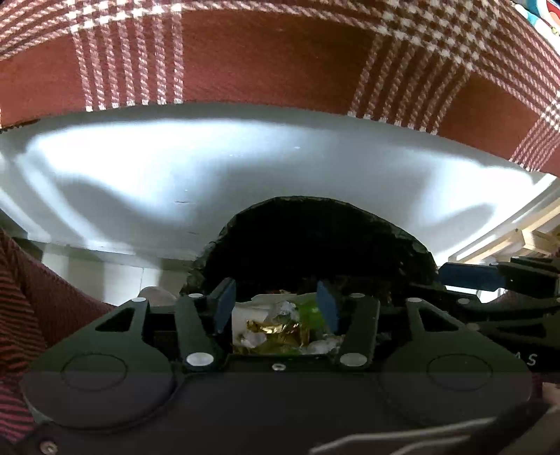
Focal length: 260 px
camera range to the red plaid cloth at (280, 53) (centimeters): 14.0
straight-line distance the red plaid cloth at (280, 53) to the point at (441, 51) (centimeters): 11.2
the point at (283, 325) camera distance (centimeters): 29.3
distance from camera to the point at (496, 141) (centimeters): 18.2
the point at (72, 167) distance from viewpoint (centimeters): 29.1
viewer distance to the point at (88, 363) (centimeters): 4.6
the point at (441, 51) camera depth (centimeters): 12.5
